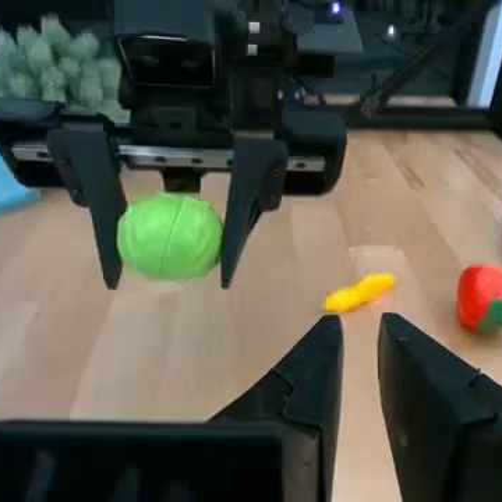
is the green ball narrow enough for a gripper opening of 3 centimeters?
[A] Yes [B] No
B
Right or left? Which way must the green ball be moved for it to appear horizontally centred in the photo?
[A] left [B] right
B
